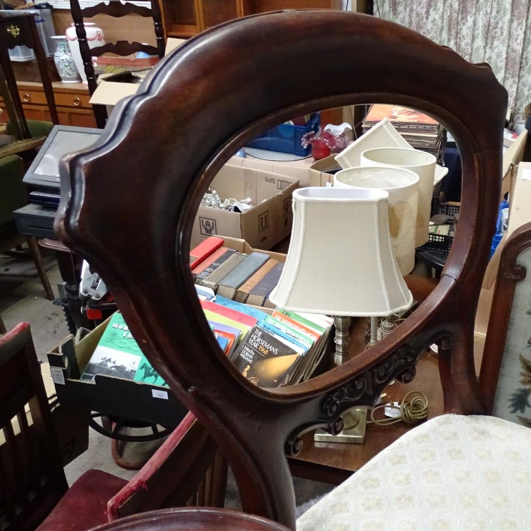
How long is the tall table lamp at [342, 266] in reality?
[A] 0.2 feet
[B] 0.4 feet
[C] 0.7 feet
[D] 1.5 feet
D
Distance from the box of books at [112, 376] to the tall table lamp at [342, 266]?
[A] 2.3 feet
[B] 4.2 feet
A
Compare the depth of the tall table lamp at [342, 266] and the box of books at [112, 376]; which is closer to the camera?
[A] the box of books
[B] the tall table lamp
B
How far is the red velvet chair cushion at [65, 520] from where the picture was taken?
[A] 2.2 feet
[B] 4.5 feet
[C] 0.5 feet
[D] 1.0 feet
B
